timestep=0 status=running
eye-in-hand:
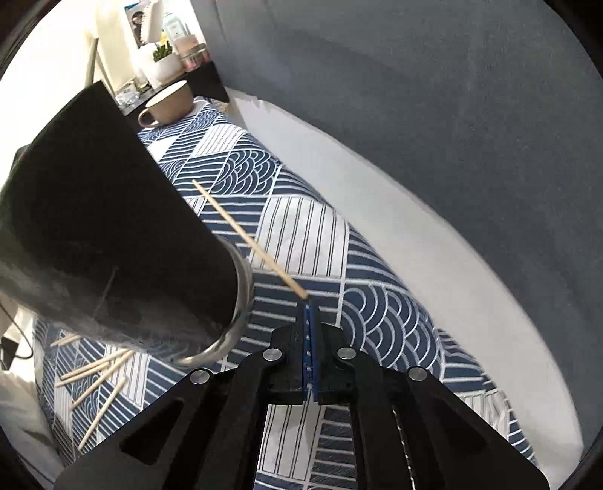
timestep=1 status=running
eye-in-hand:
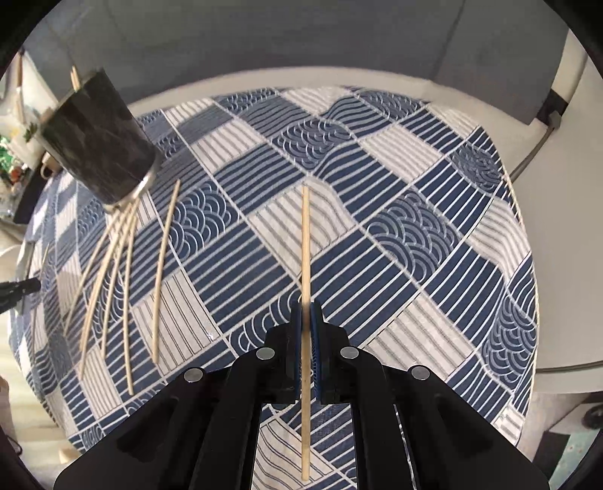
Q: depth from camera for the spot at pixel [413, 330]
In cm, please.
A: 15.7 centimeters or so.
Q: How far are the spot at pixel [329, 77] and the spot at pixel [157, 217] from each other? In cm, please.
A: The distance is about 32.7 centimeters.
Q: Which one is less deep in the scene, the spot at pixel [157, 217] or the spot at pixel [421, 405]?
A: Going with the spot at pixel [421, 405].
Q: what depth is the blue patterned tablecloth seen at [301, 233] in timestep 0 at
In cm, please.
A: The depth is 19.1 centimeters.
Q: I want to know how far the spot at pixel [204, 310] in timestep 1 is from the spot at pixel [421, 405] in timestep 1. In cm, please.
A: Approximately 17.0 centimeters.
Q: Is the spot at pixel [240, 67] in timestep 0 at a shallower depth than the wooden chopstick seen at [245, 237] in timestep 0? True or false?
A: false
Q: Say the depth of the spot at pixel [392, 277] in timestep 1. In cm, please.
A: It's 17.4 centimeters away.
